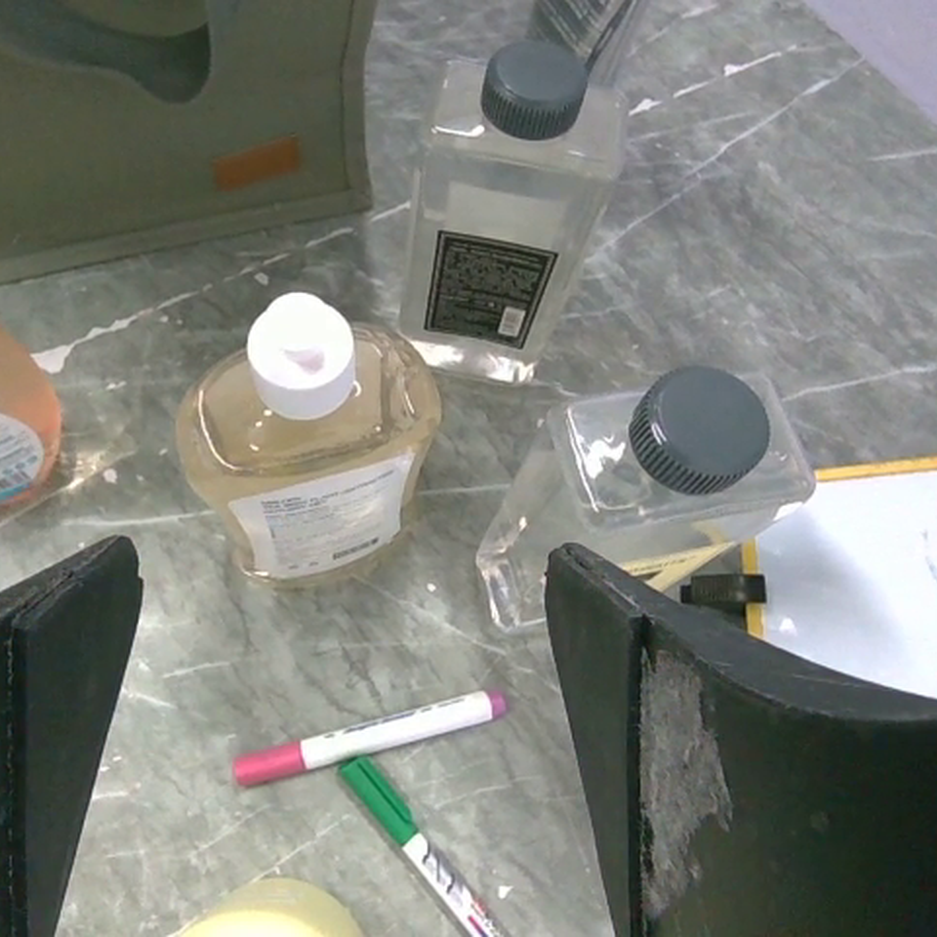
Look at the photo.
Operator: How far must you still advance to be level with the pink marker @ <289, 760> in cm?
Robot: 2.9cm
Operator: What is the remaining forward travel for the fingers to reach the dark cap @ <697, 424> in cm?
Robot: 6.1cm
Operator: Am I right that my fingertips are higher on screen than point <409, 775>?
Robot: Yes
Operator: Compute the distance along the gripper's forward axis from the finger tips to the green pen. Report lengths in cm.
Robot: 2.5cm
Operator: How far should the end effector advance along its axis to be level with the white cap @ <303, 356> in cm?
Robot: 7.3cm
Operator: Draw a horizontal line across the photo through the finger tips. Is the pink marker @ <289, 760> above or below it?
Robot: Below
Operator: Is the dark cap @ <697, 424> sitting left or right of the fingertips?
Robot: Right
